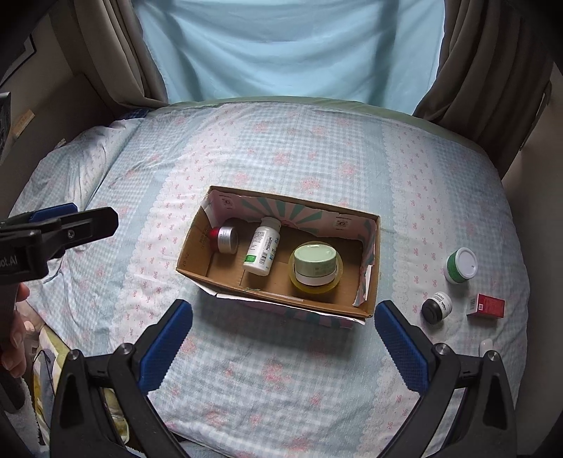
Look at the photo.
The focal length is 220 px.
1. The white pill bottle located at (260, 253) narrower than 1 inch?
No
2. The small black-capped bottle located at (436, 307) stays where it is. Does the cardboard box located at (221, 276) need to be moved left or right to reach it?
right
3. From the camera's view, to reach the small black-capped bottle located at (436, 307), which way must the white pill bottle located at (260, 253) travel horizontally?
right
